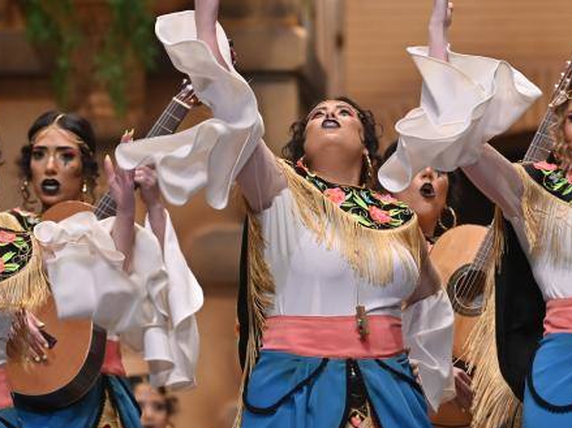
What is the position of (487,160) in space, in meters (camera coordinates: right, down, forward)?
(0.53, -0.14, 9.01)

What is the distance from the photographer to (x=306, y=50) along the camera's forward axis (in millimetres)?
15659

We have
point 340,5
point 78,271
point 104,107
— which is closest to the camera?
point 78,271

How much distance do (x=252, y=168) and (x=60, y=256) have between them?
0.54m

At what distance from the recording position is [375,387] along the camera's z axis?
8.76 metres

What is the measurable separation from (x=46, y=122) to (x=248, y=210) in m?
2.19

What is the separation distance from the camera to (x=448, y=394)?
9907 mm

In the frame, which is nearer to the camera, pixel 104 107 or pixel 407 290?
pixel 407 290

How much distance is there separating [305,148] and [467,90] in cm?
88

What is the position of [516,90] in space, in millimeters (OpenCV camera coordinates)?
(598, -321, 8909)

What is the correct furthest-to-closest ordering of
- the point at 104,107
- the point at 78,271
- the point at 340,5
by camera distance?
the point at 340,5
the point at 104,107
the point at 78,271

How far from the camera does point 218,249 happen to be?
15.2 meters

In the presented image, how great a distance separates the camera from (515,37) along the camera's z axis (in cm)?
2193

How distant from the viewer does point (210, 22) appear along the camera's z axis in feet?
28.2

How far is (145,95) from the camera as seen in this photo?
50.7ft

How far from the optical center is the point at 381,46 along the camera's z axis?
72.8 ft

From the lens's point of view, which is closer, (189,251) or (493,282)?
(493,282)

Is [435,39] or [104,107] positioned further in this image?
[104,107]

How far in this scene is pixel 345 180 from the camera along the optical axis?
942 cm

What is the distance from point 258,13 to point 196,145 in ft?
22.8

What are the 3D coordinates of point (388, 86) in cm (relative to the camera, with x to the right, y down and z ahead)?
(66, -82, 2204)

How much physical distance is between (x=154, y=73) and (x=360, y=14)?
6.90 m

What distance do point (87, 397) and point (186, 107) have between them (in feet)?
3.85
